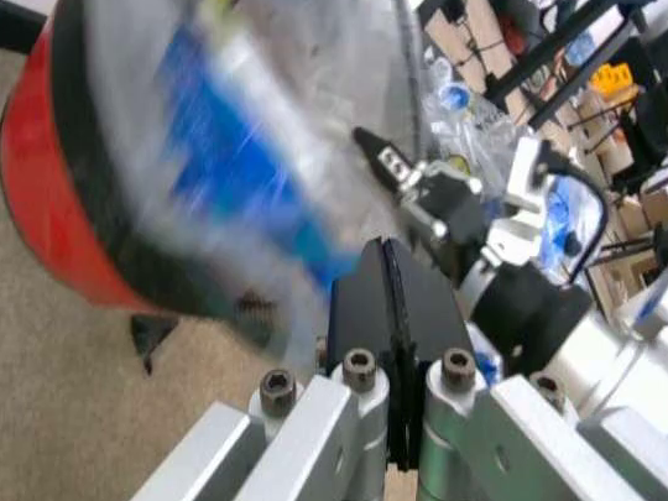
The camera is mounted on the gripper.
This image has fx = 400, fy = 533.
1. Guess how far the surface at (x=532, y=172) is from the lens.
26.9cm
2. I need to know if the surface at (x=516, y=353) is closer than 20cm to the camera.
No
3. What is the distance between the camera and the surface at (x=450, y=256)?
26.7cm
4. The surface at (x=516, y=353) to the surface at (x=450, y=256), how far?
6.3cm
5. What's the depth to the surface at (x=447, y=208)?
26.3cm
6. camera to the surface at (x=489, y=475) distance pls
7.3cm
